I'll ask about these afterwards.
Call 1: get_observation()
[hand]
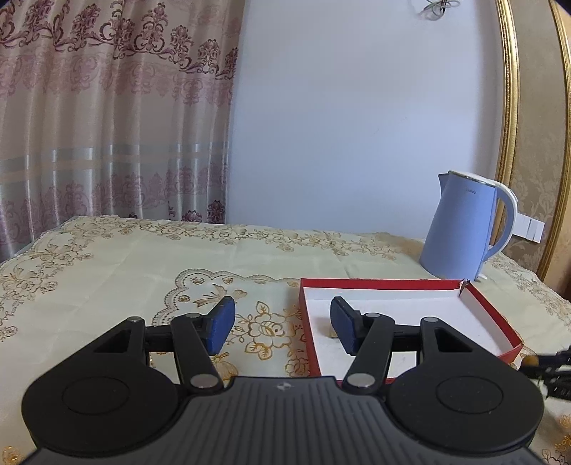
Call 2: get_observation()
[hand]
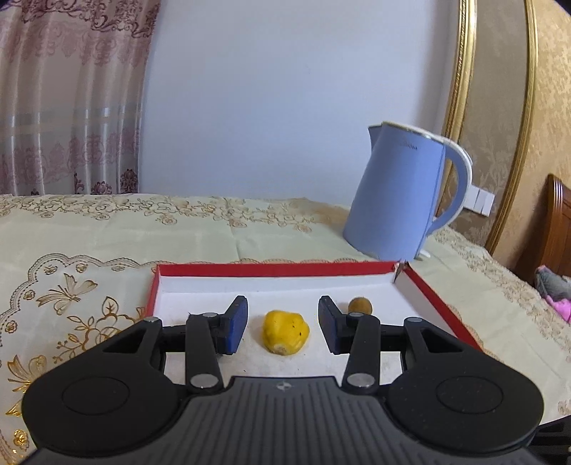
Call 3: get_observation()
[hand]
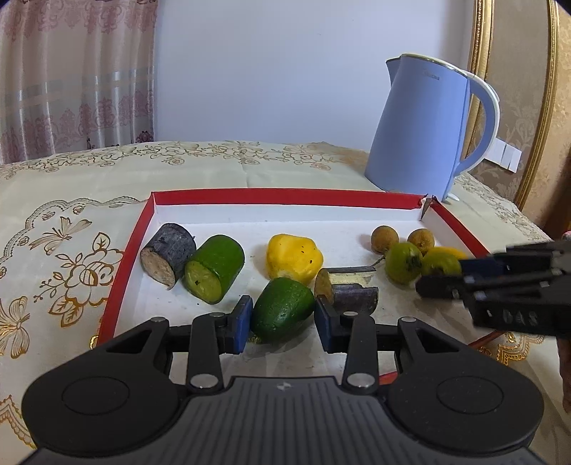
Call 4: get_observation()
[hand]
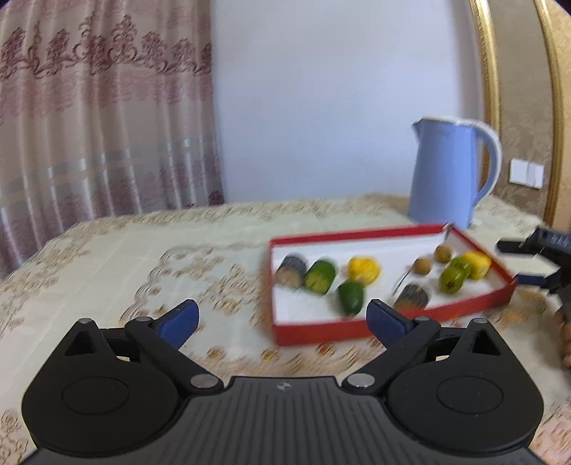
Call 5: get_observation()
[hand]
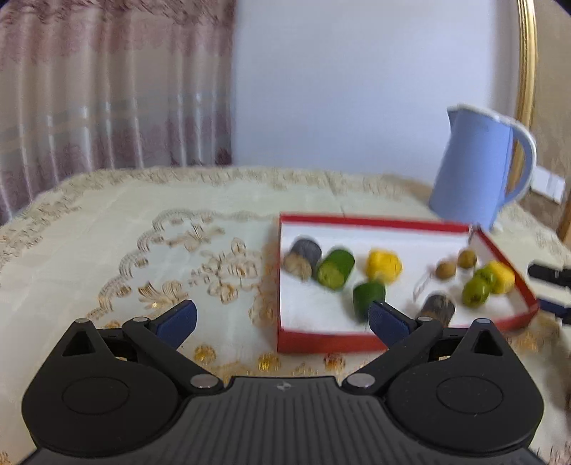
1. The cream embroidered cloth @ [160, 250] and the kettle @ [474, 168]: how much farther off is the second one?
2.7 inches
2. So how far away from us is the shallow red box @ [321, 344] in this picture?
7.6 inches
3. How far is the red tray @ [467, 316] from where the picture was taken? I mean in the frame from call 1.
14.3 inches
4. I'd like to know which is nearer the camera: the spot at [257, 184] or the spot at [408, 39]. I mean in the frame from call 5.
the spot at [257, 184]
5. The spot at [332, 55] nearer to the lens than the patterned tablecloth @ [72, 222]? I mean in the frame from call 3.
no
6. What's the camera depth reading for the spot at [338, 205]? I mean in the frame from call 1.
46.7 inches
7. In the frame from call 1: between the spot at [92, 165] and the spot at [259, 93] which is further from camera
the spot at [259, 93]
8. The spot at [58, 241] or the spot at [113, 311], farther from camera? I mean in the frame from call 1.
the spot at [58, 241]
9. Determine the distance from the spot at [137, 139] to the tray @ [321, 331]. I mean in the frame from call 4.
38.9 inches
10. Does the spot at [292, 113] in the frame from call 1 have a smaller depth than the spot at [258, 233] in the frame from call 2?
no
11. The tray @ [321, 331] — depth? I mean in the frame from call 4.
9.3 inches
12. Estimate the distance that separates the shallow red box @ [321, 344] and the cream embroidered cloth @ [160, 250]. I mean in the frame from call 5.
9.0 inches
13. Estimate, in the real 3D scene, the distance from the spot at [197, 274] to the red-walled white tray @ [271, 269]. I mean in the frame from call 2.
3.2 inches
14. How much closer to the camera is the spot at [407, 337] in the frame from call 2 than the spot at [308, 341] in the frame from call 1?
7.9 inches
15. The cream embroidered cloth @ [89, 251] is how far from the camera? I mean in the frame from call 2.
11.4 inches
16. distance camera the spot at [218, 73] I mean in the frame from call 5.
42.3 inches
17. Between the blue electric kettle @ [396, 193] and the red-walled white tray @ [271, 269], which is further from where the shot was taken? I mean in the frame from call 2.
the blue electric kettle
